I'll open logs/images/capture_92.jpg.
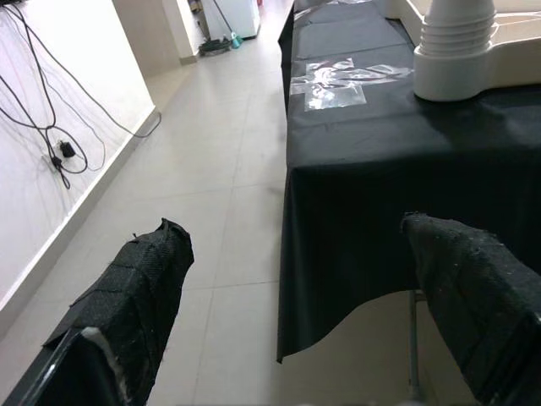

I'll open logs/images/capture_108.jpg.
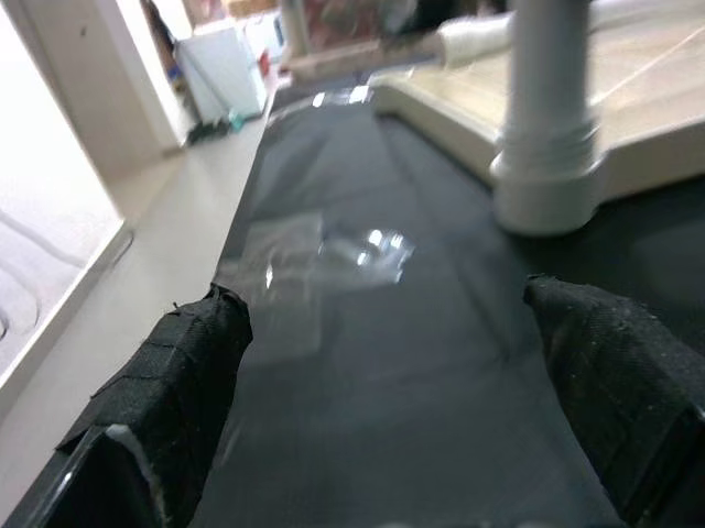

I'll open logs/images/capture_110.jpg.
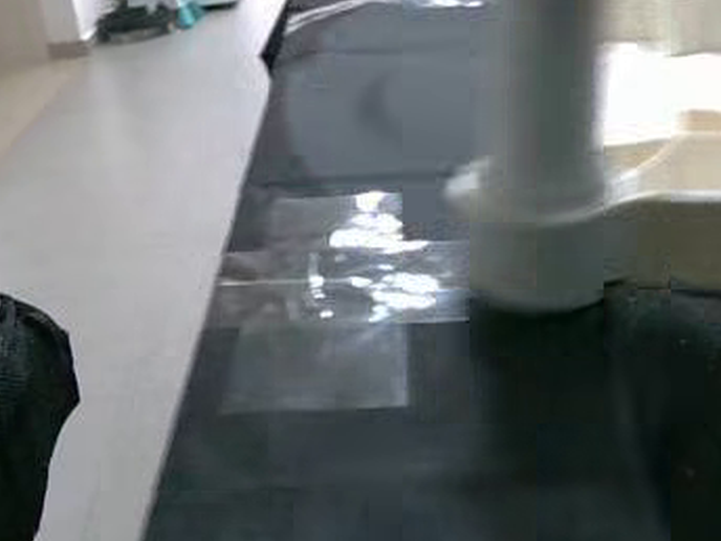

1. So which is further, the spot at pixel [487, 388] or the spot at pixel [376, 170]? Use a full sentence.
Of the spot at pixel [487, 388] and the spot at pixel [376, 170], the more remote from the camera is the spot at pixel [376, 170].
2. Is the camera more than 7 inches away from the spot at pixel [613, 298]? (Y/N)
N
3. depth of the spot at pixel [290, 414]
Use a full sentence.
From where the picture was taken, the spot at pixel [290, 414] is about 9.3 inches away.
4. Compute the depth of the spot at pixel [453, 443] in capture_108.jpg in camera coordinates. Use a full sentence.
Relative to the camera, the spot at pixel [453, 443] in capture_108.jpg sits at a depth of 5.7 inches.
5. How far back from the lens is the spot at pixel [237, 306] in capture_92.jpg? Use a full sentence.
The spot at pixel [237, 306] in capture_92.jpg has a depth from the camera of 38.3 inches.
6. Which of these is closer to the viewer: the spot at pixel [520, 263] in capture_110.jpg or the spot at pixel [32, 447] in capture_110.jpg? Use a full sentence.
When the spot at pixel [520, 263] in capture_110.jpg and the spot at pixel [32, 447] in capture_110.jpg are compared by distance to the camera, the closer is the spot at pixel [32, 447] in capture_110.jpg.
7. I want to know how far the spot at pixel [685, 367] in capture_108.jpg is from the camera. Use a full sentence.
From where the picture was taken, the spot at pixel [685, 367] in capture_108.jpg is about 2.5 inches away.
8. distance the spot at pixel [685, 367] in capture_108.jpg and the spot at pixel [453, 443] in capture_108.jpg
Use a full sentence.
Taking depth into account, the spot at pixel [685, 367] in capture_108.jpg and the spot at pixel [453, 443] in capture_108.jpg are 3.7 inches apart.
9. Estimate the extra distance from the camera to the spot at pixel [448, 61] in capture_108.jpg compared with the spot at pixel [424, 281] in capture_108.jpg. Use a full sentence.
Behind the spot at pixel [424, 281] in capture_108.jpg, at a greater camera distance, sits the spot at pixel [448, 61] in capture_108.jpg, by 7.8 inches.
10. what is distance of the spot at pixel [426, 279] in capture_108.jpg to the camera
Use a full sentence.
The z-distance from the camera to the spot at pixel [426, 279] in capture_108.jpg is 8.7 inches.
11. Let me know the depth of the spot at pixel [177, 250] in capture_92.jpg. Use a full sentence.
The spot at pixel [177, 250] in capture_92.jpg has a depth from the camera of 3.6 inches.
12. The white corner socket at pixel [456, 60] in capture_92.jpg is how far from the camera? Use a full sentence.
The z-distance from the camera to the white corner socket at pixel [456, 60] in capture_92.jpg is 10.2 inches.
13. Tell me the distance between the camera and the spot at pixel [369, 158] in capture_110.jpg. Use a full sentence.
The spot at pixel [369, 158] in capture_110.jpg is at a depth of 15.4 inches.
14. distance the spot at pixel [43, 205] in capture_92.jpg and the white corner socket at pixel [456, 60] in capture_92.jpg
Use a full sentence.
The 3D distance between the spot at pixel [43, 205] in capture_92.jpg and the white corner socket at pixel [456, 60] in capture_92.jpg comes to 55.6 inches.
